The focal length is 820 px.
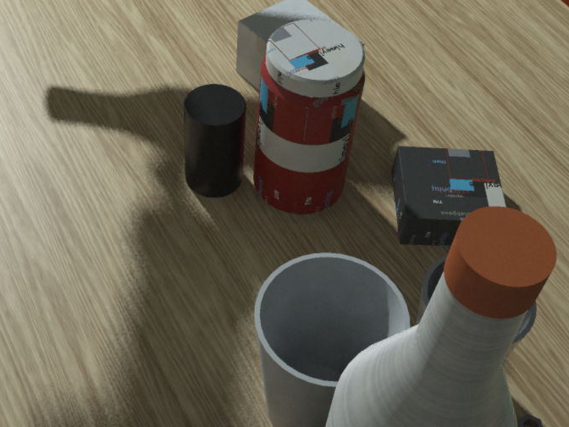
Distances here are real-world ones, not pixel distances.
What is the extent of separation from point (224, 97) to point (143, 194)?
10.3 centimetres

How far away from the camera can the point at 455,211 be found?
1.987 feet

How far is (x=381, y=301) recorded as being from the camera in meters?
0.478

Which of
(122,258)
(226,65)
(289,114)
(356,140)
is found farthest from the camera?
(226,65)

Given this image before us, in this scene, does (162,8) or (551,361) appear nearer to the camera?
(551,361)

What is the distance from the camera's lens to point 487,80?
2.472 feet

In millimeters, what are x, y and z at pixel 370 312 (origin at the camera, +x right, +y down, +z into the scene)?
(52, 59, 491)

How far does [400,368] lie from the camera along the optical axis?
11.52 inches

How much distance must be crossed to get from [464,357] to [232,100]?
368mm

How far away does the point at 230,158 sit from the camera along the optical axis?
60.8 cm

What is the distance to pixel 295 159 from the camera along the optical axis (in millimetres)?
580

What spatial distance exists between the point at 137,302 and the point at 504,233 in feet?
1.224

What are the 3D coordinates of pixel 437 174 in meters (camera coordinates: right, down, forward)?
(0.118, -0.030, 0.628)

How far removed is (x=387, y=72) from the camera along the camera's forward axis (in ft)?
2.457

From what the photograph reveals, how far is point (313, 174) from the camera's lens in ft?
1.940

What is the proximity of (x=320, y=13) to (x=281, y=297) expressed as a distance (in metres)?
0.316

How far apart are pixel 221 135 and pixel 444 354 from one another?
0.346 metres

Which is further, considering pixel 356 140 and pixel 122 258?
pixel 356 140

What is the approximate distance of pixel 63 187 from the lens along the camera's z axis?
0.632 m

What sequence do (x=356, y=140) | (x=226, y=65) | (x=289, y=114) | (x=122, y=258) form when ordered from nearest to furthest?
1. (x=289, y=114)
2. (x=122, y=258)
3. (x=356, y=140)
4. (x=226, y=65)

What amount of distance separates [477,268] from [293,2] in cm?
52.0

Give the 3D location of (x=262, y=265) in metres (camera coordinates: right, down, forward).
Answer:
(-0.016, 0.038, 0.600)

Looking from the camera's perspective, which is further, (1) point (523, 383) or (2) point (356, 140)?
(2) point (356, 140)
